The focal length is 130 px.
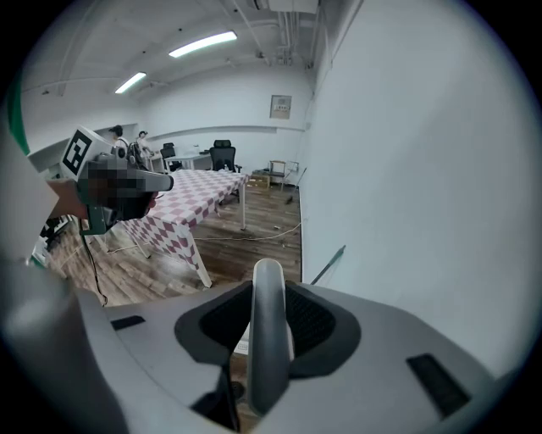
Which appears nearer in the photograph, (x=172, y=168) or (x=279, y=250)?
(x=279, y=250)

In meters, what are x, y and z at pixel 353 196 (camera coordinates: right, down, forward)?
(0.358, -0.103, 0.491)

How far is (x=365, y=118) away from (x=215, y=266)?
1.556 meters

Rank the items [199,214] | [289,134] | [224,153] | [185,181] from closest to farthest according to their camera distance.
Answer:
1. [199,214]
2. [185,181]
3. [224,153]
4. [289,134]

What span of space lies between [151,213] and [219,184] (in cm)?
58.2

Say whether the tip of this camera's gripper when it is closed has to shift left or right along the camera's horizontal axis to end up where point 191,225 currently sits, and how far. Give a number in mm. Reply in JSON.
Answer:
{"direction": "left", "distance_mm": 442}

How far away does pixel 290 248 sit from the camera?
151.1cm

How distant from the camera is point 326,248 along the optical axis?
71.0cm

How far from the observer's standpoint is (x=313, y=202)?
4.170 ft

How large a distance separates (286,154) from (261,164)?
67.3 centimetres

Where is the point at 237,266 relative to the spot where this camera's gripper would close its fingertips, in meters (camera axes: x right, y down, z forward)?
(-0.328, 0.420, 1.132)

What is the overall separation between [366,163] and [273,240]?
52.55 inches

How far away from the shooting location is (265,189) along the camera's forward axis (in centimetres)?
298.5

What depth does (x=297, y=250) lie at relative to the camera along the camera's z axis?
1.494 m

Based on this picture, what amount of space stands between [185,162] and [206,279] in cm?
372.1

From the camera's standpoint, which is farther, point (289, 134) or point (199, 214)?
point (289, 134)

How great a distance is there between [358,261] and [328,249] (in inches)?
12.21

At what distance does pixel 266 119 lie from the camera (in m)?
2.481

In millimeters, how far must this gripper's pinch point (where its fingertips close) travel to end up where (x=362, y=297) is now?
395

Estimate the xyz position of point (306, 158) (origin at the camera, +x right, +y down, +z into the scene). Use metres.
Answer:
(0.691, -1.175, 2.239)

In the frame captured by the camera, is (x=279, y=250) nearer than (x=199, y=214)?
No

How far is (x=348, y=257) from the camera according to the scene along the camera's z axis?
456mm

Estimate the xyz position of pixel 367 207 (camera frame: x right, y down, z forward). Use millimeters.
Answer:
(338, -45, 385)

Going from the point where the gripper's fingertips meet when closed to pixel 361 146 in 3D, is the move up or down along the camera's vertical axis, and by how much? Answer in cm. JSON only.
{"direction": "up", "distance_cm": 37.1}

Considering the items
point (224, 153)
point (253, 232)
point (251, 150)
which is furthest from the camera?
point (251, 150)

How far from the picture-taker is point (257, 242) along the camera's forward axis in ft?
5.056

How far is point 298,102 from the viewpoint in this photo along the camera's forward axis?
2167mm
